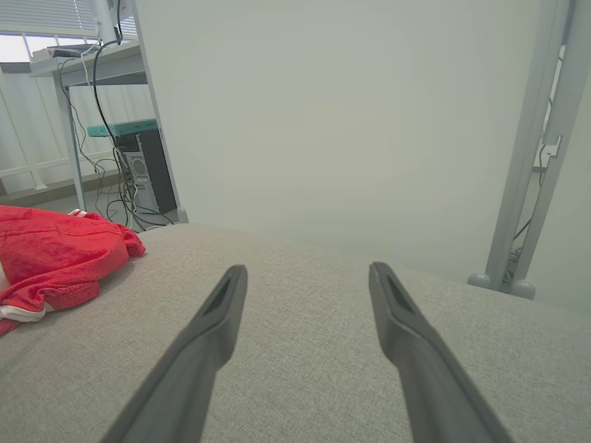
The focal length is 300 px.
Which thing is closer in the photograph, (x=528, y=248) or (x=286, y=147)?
(x=528, y=248)

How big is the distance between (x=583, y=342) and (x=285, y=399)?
0.259m

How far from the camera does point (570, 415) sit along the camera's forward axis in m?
0.182

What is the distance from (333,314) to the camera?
0.958 feet

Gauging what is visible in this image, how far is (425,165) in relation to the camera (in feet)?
1.846

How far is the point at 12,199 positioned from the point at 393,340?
2.308 metres

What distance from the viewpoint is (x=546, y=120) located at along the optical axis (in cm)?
45.1

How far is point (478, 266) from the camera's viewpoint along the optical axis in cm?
57.0

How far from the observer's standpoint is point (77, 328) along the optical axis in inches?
11.61

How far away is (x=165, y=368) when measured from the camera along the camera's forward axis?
6.7 centimetres

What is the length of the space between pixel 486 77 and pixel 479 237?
274 mm

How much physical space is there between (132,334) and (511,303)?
0.377 meters

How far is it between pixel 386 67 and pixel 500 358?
49.6cm

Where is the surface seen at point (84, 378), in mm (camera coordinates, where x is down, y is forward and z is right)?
(124, 238, -166)

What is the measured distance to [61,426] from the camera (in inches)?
7.99

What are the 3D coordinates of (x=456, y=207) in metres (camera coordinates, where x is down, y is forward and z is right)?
(-0.026, 0.556, 0.299)

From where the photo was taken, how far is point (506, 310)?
295mm

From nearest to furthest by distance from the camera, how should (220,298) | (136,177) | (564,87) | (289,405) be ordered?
(220,298)
(289,405)
(564,87)
(136,177)

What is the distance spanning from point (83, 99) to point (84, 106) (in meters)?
0.044

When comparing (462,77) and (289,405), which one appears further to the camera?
(462,77)

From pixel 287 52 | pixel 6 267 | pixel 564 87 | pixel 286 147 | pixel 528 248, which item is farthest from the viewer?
pixel 286 147

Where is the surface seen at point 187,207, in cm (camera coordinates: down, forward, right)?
(-4.8, 102.5, -36.0)
